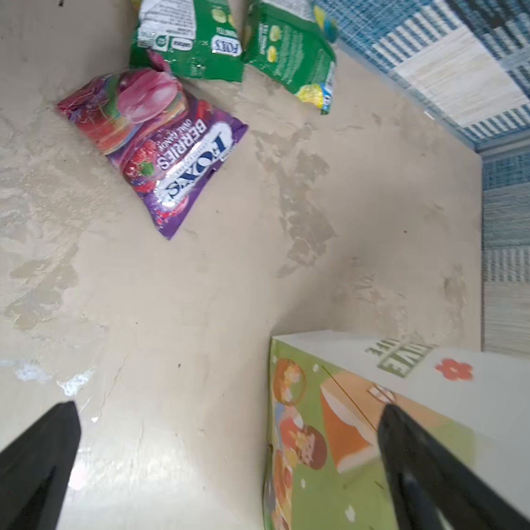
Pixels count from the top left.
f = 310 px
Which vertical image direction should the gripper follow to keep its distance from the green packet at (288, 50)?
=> down
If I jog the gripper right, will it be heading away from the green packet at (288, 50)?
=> nope
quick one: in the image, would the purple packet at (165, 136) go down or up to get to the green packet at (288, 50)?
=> up
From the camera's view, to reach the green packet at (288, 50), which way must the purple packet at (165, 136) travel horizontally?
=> right
